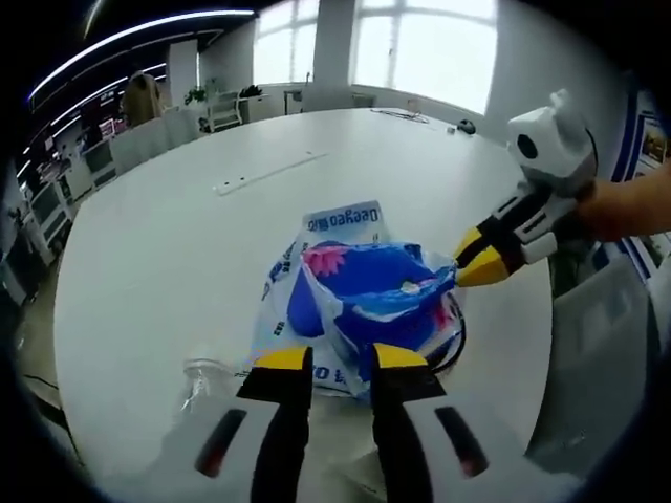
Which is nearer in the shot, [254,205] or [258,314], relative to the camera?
[258,314]

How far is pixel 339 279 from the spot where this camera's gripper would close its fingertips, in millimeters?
43

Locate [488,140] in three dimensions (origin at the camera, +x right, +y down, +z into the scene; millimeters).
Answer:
(1132, -840, 1274)

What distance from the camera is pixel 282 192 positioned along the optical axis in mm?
372

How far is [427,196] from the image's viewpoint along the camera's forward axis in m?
0.403

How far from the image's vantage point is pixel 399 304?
143 millimetres

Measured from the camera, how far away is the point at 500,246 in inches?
5.84

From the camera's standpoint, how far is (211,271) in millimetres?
231

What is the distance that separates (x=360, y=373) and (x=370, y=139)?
71.3cm

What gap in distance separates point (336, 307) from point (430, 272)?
11.3cm

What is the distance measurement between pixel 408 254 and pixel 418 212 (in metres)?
0.194

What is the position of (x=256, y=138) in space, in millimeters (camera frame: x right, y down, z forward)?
(-285, -371, 634)

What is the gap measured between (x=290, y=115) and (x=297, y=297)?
1.104 metres

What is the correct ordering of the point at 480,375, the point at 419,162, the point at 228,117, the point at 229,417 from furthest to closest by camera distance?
the point at 228,117
the point at 419,162
the point at 480,375
the point at 229,417

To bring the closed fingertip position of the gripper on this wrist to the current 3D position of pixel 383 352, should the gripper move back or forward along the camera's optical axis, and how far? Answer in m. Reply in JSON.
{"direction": "back", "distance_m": 0.028}

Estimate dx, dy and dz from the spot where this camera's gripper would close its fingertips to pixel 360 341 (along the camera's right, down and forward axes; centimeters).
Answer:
(1.4, 0.5, 0.2)

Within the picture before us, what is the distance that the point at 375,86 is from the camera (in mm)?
2142

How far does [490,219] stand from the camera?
0.601 feet

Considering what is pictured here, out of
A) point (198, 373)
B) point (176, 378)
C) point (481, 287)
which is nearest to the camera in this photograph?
point (198, 373)

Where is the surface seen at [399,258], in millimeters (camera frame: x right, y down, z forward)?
(50, 7, 183)

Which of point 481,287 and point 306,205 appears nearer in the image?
point 481,287

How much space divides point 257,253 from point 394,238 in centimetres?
18.4

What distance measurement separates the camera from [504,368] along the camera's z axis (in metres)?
0.161

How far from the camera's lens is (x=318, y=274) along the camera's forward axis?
150mm

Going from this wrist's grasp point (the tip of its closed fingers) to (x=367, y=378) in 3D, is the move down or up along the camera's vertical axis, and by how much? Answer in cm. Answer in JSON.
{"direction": "down", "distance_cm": 2.8}

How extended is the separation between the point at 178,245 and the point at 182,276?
6.6 centimetres

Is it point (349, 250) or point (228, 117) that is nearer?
point (349, 250)
